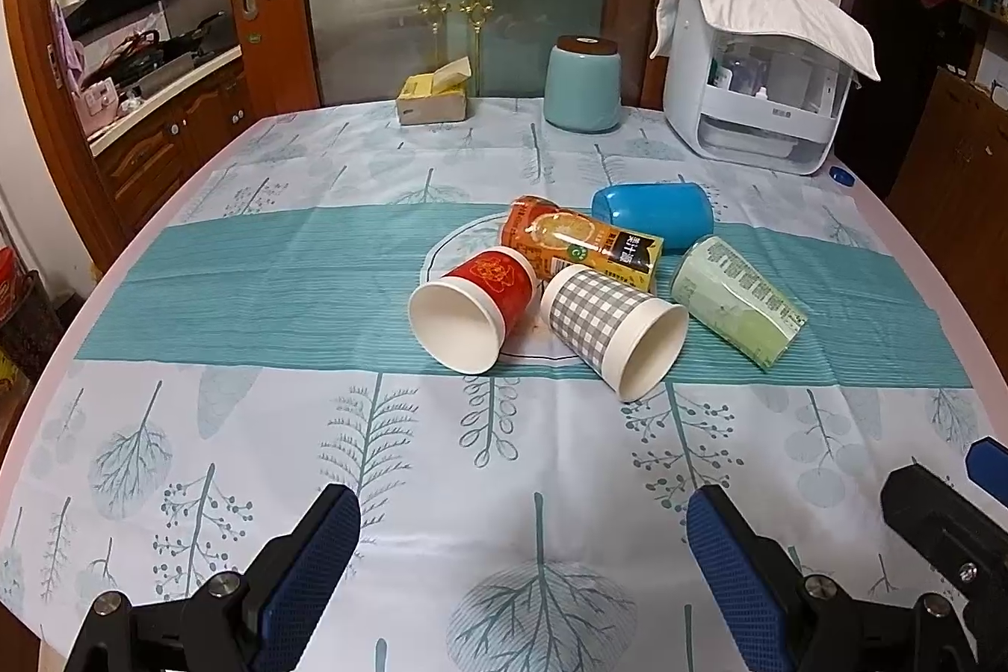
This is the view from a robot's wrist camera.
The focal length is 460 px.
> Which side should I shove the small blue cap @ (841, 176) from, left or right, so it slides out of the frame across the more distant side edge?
right
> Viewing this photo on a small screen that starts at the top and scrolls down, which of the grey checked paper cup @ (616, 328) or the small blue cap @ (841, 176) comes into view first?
the small blue cap
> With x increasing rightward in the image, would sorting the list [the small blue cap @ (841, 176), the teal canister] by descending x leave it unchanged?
yes
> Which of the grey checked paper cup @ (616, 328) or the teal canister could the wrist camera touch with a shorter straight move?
the grey checked paper cup
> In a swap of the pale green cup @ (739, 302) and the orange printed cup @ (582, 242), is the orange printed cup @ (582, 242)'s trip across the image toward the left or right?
right
